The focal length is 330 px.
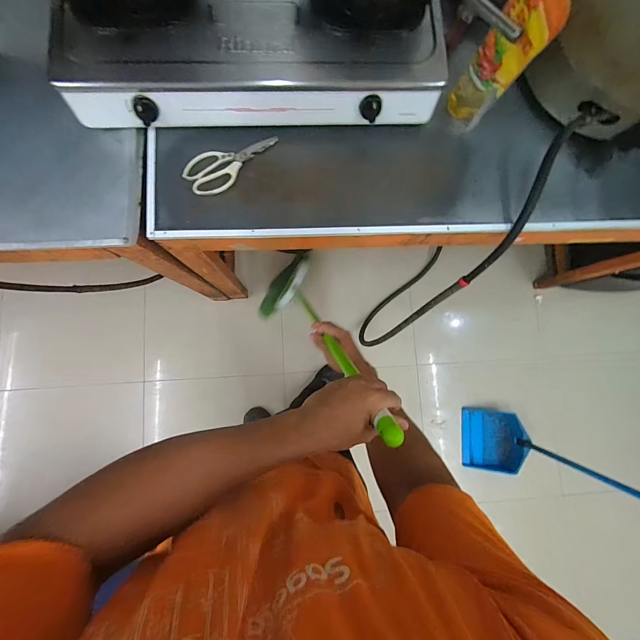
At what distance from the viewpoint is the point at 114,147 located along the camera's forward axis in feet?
2.057

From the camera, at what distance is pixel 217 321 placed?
150.4 centimetres

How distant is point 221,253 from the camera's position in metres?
1.325

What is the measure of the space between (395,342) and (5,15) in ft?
4.837

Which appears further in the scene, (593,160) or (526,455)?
(526,455)

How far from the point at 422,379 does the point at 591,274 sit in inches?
32.18

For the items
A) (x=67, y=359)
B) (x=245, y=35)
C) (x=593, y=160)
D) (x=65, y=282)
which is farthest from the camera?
(x=67, y=359)

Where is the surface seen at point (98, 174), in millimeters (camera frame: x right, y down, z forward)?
(-444, -293, 632)

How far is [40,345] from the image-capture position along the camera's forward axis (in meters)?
1.585

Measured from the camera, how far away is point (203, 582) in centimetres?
22.9

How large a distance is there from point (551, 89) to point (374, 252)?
922 mm

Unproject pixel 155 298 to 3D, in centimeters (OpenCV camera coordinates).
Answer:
(-74.0, -10.4, 145.0)

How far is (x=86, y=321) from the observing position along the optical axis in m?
1.555

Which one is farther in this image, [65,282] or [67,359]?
[67,359]

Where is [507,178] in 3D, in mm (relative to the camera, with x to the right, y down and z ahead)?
(407, -310, 699)

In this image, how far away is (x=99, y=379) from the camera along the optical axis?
1.593 m

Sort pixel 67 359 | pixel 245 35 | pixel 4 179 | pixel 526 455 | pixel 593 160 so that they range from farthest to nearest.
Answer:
pixel 67 359 → pixel 526 455 → pixel 593 160 → pixel 4 179 → pixel 245 35

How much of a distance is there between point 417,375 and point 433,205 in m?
0.876

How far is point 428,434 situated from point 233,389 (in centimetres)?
89.8

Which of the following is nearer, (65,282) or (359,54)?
(359,54)

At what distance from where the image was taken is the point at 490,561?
272mm

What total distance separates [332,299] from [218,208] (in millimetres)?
992

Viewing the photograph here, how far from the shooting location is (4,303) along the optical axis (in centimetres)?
145.9
